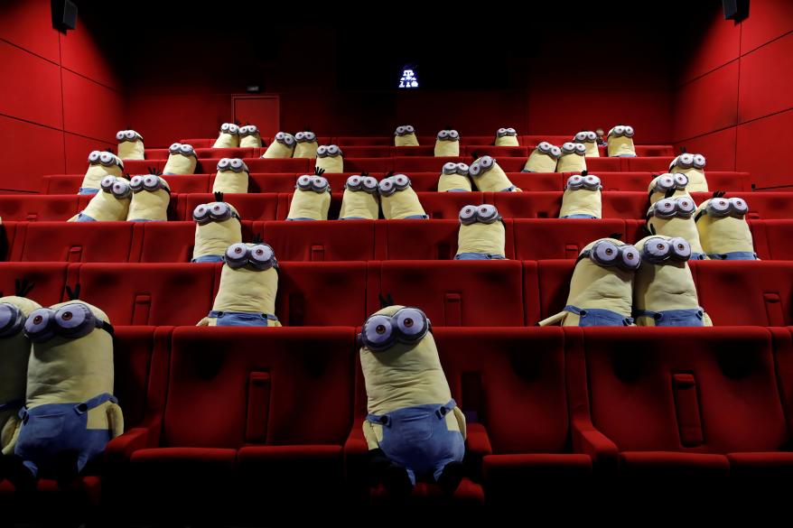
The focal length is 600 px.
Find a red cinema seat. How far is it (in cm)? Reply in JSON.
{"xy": [455, 291], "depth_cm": 486.4}
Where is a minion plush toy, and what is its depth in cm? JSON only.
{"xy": [409, 404], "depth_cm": 332.6}
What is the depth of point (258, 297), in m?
4.598
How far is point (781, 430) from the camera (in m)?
3.558
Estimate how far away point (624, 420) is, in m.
3.619
